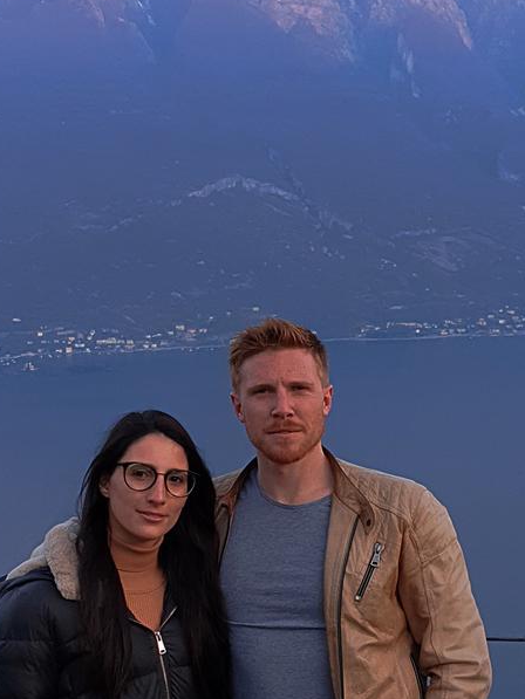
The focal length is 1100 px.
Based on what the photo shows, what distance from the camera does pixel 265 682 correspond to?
5.16 feet

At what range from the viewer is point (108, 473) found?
1.55 meters

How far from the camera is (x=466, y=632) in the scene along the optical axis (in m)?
1.59

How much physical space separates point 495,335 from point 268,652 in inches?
2601

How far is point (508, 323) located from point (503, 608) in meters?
47.4

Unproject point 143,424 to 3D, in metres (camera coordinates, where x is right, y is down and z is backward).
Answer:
(-0.17, 0.11, -1.56)

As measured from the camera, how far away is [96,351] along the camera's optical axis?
6095cm

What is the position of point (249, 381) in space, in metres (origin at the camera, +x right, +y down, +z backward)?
(-0.02, 0.05, -1.62)

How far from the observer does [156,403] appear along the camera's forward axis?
147 feet

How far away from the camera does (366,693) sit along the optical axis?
1549mm

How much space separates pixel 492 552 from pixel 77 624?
2546cm

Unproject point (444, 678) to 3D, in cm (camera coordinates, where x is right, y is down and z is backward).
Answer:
(26, 47, -158)

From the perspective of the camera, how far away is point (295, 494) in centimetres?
163

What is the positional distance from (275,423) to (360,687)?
390 mm

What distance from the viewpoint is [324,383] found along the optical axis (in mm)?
1628

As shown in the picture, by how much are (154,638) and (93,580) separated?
0.40 ft

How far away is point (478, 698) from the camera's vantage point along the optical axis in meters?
1.59

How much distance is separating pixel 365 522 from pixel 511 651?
19.1 meters
